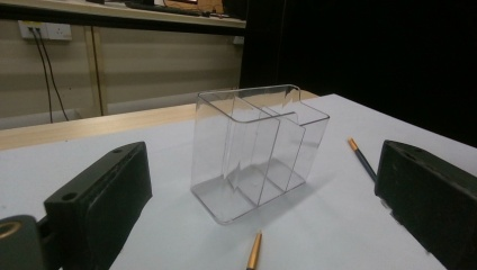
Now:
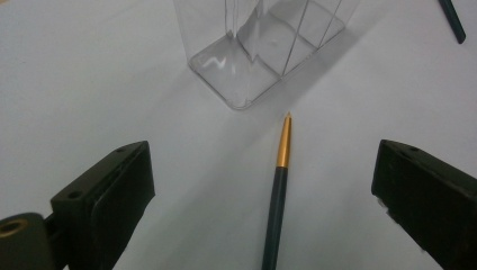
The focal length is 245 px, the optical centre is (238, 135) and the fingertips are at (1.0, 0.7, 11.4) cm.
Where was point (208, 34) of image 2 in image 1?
[208, 173]
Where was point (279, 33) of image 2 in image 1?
[259, 179]
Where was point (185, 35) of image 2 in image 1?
[193, 171]
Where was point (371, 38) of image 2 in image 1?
[325, 191]
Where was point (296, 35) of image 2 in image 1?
[266, 177]
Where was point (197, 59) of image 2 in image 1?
[197, 187]
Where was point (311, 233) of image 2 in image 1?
out of view
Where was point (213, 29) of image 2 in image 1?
[212, 171]
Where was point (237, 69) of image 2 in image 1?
[225, 196]
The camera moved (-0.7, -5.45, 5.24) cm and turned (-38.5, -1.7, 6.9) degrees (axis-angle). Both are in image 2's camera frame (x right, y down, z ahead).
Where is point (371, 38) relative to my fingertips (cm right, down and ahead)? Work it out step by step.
Match in image 1: (325, 191)
Lens distortion: small
Corrected for the turn = (325, 191) rotated by (38.5, 1.7, -6.9) degrees = (338, 4)
Disparity in y = 4 - 38 = -34 px
Pixels from centre = 4 - 135 = -131 px
Depth = (focal length * move down - pixels from centre * move ahead) / disparity = (245 * (-5.45) - (-131) * 5.24) / (-34) = (-1335.25 - (-686.44)) / (-34) = -648.81 / (-34) = 19.1 cm
Right of the camera = (x - centre x) * depth / focal length = (371 - 238) * 19.1 / 245 = 10.4 cm
Down from the camera = (y - centre y) * depth / focal length = (38 - 135) * 19.1 / 245 = -7.6 cm
Offset = (right, down, depth) - fingertips = (10.4, -7.6, 19.1) - (1.0, 0.7, 11.4) = (9.4, -8.3, 7.7) cm
Is that point where the fingertips would close? no
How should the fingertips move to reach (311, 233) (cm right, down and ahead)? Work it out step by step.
Match in image 1: out of view, so can't triangulate
Depth ~ 13.6 cm
Right of the camera = (x - centre x) * depth / focal length = (311 - 238) * 13.6 / 245 = 4.1 cm
Down from the camera = (y - centre y) * depth / focal length = (233 - 135) * 13.6 / 245 = 5.4 cm
Offset = (right, down, depth) - fingertips = (4.1, 5.4, 13.6) - (1.0, 0.7, 11.4) = (3.1, 4.7, 2.2) cm
Is that point where the fingertips would close? no
